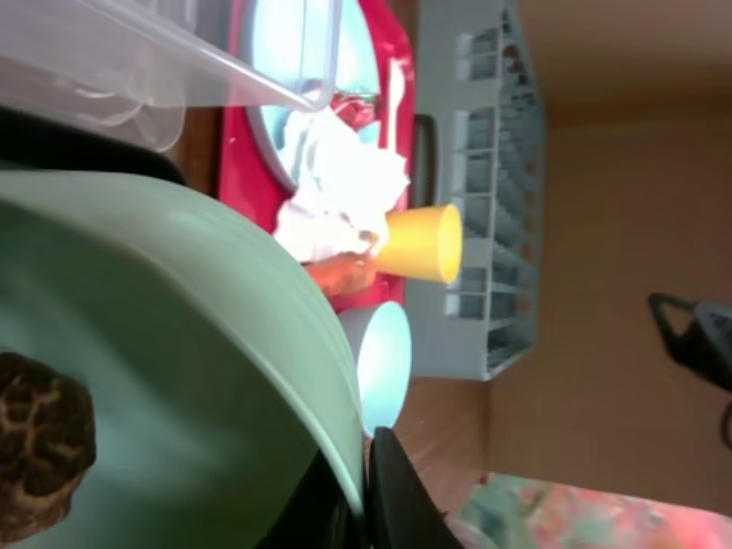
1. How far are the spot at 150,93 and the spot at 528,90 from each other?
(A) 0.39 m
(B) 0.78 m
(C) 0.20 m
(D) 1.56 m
(B)
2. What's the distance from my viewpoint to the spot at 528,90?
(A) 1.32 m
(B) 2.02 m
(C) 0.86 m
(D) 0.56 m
(C)
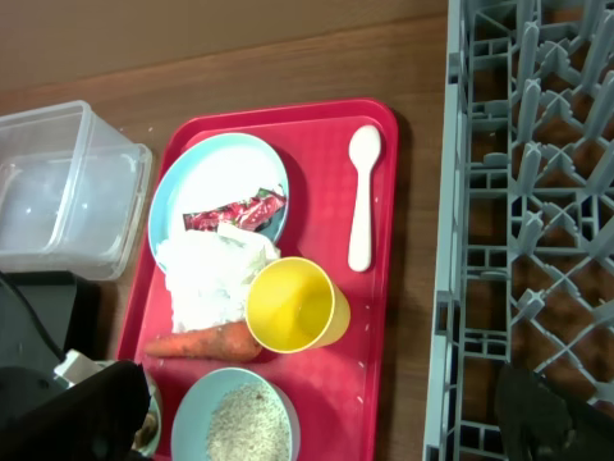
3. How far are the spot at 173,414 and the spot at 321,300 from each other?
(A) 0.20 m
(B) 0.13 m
(A)
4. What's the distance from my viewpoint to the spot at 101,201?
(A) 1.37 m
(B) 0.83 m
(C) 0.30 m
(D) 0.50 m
(D)
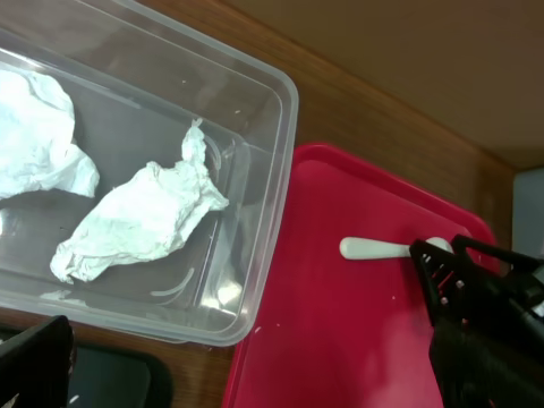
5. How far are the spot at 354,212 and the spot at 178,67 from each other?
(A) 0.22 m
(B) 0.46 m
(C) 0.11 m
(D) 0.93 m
(A)
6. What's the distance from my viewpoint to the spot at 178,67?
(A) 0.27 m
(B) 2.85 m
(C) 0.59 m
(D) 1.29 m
(A)
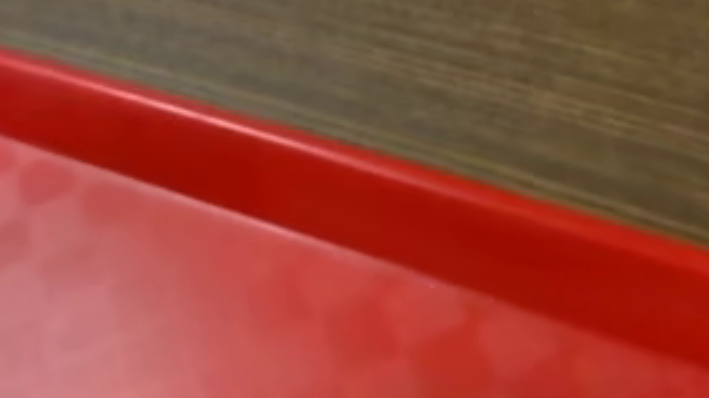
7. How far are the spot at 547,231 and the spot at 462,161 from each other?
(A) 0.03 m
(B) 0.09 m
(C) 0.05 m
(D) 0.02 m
(A)
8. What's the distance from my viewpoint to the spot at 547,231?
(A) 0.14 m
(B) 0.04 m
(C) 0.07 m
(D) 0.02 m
(A)
